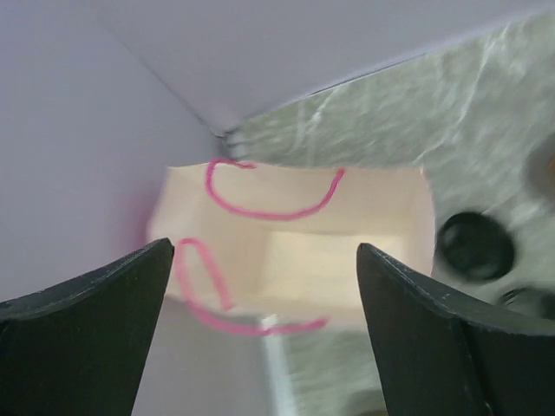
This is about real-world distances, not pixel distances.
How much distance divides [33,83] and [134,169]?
4.64 inches

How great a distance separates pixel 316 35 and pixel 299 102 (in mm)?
136

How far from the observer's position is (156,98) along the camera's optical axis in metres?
0.44

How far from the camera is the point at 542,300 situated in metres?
0.41

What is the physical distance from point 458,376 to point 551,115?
570 millimetres

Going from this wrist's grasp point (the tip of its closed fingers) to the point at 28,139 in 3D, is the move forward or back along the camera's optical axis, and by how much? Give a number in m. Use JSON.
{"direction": "forward", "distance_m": 0.076}

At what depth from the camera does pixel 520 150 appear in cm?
47.6

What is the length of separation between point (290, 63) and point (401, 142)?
0.21 m

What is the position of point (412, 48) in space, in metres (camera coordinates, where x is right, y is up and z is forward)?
(0.213, 0.254, 0.527)

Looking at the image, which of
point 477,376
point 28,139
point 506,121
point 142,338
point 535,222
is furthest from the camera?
point 506,121

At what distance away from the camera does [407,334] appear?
0.304 feet

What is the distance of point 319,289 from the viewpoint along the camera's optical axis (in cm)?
48.0

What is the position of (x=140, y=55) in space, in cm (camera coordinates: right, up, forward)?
(-16.8, 19.1, 41.6)

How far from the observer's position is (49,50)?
0.27m

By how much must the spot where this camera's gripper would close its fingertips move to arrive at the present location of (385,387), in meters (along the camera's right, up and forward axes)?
(0.042, -0.041, -0.039)

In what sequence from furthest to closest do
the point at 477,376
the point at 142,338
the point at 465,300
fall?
1. the point at 142,338
2. the point at 465,300
3. the point at 477,376

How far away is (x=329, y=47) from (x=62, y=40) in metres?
0.34

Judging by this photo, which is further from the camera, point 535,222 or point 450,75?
point 450,75

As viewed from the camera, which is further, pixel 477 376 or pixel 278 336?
pixel 278 336

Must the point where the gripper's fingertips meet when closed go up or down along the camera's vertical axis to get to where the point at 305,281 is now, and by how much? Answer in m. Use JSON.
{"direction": "down", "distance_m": 0.084}

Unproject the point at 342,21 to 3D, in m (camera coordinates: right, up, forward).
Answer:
(0.088, 0.249, 0.443)

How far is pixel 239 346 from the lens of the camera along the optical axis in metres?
0.48

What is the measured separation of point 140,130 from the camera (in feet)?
1.23

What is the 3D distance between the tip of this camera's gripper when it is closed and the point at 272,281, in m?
0.36

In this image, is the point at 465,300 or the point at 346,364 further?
the point at 346,364

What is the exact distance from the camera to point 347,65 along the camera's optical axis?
53.3 cm
